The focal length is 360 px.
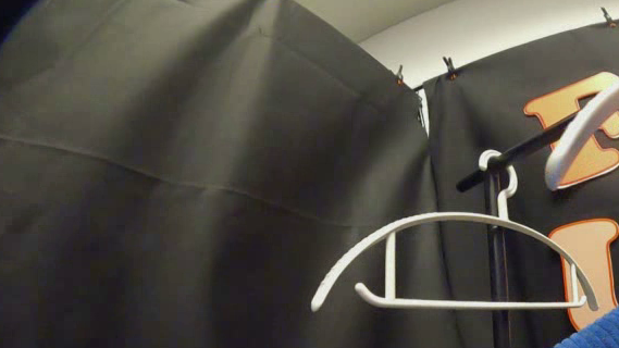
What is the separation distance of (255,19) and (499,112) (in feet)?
2.288

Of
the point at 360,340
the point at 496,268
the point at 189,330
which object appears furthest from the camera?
the point at 360,340

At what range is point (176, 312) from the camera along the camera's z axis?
0.439m

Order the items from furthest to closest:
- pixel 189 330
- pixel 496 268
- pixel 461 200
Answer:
pixel 461 200 → pixel 189 330 → pixel 496 268

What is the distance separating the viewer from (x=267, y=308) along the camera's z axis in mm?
526

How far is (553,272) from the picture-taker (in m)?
0.579

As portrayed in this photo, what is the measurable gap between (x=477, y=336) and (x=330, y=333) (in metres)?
0.397

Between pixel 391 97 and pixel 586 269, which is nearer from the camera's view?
pixel 586 269

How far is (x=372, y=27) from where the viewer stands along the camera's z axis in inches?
81.64

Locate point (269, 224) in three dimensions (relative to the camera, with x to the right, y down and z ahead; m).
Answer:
(-0.072, 0.094, 0.601)

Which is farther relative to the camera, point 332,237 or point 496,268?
point 332,237

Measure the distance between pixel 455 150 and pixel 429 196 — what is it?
6.65 inches

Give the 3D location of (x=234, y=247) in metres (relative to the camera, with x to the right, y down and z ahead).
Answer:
(-0.125, 0.123, 0.542)

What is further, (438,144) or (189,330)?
(438,144)

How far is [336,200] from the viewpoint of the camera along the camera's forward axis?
0.725 m

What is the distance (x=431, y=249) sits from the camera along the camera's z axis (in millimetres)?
859

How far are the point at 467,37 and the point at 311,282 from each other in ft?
5.220

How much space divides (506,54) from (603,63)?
1.084 feet

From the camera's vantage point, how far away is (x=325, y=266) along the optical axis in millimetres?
639

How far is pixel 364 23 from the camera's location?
2.039 meters

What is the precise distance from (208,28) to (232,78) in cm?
14.7

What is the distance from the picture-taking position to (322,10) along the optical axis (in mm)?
1913

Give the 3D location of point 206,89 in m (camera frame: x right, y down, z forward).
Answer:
(-0.200, -0.176, 0.605)
